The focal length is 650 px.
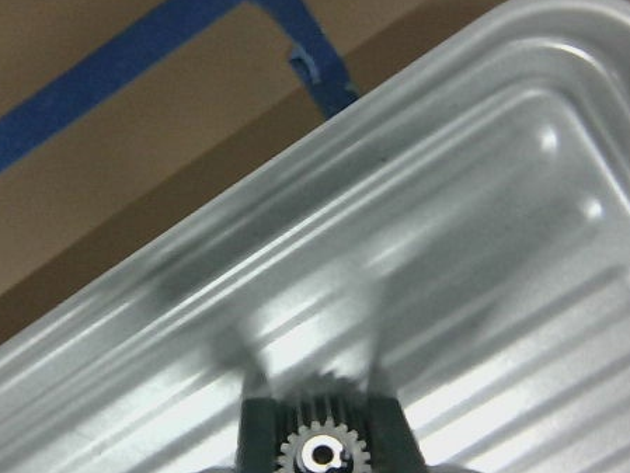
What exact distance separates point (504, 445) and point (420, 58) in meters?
0.093

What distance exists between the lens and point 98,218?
14.6 centimetres

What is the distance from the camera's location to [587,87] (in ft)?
0.467

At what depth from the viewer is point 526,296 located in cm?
15.2

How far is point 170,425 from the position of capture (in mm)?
155

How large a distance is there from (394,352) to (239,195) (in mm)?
51

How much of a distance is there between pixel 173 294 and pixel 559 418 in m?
0.095

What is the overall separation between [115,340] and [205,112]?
2.22 inches

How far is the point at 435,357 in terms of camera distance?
0.154 metres

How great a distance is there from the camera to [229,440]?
157 millimetres

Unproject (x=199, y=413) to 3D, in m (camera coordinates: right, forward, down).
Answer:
(-0.027, 0.155, 0.042)

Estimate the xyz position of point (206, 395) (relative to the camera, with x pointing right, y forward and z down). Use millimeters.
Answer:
(-25, 154, 37)

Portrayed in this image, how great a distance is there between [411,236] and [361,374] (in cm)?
3.4

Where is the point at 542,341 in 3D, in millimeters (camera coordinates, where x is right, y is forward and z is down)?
(52, 155, 24)

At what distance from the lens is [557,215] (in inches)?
5.86

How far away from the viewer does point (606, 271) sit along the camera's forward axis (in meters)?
0.152

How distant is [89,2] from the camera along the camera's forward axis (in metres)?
0.137

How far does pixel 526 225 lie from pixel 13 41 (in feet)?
0.397
